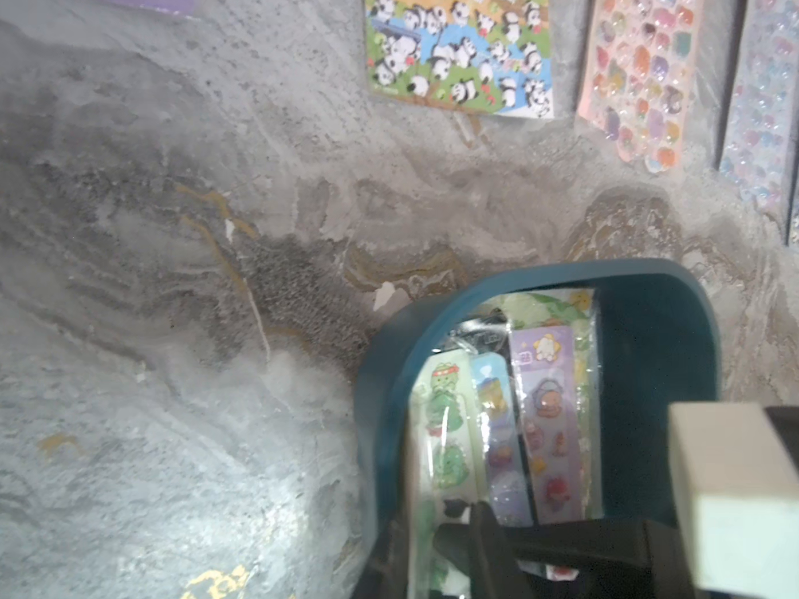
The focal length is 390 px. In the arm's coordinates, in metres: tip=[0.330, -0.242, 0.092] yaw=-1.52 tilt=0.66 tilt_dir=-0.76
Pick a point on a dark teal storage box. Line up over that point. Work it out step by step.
Dark teal storage box: pixel (657, 324)
Spot straight below the gripper: (351, 426)
Offset right in the picture ≈ 0.134 m
Offset up in the picture ≈ 0.037 m
Picture right, in the arm's axes = (cos(yaw), sin(yaw)) = (cos(-1.52), sin(-1.52)) = (0.051, -0.999)
Picture up, in the arm's axes = (-sin(yaw), cos(yaw)) = (0.999, 0.051)
Move = offset right × picture right + offset up × picture up = 0.134 × (0.051, -0.999) + 0.037 × (0.999, 0.051) = (0.044, -0.132) m
Goal = tip + move = (0.330, -0.242) + (0.044, -0.132) = (0.374, -0.374) m
Distance to move = √(0.044² + (-0.132)²) = 0.139 m
Lined up to begin with (within 0.02 m)? 0.139 ≥ 0.02, so no
